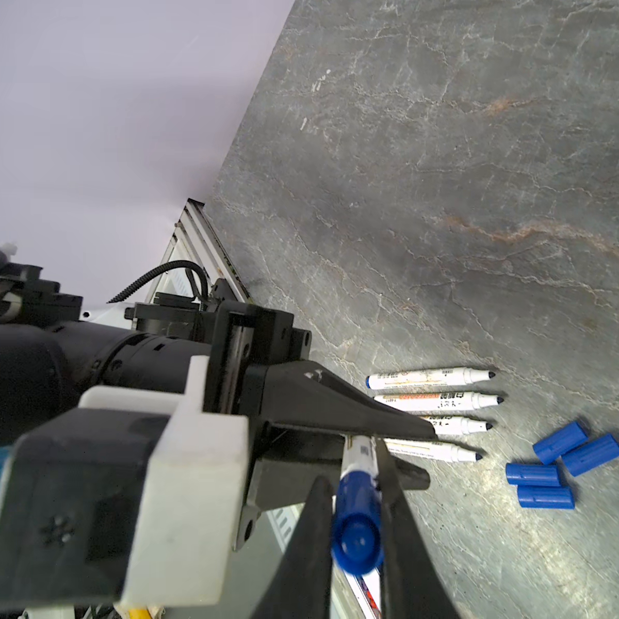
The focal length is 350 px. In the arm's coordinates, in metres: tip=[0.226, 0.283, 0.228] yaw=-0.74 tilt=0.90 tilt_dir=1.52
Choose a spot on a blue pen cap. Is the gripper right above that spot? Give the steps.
Blue pen cap: at (569, 437)
Spot straight below the gripper: (532, 412)
Gap right in the image: about 0.024 m
Gap up in the image: about -0.012 m
Image right, in the arm's axes = (cos(yaw), sin(yaw)) = (cos(-0.74), sin(-0.74)) = (0.738, -0.674)
Image up, in the arm's axes = (-sin(yaw), cos(yaw)) = (0.674, 0.738)
Move = gap right * image right + gap up * image up = 0.024 * (0.738, -0.674) + (-0.012) * (0.674, 0.738) = (0.010, -0.025) m
Goal = tip + move = (0.226, 0.283) + (0.010, -0.025) = (0.236, 0.258) m
Distance to move = sqrt(0.010^2 + (-0.025)^2) = 0.027 m
Lined up (within 0.02 m)? 0.027 >= 0.02, so no
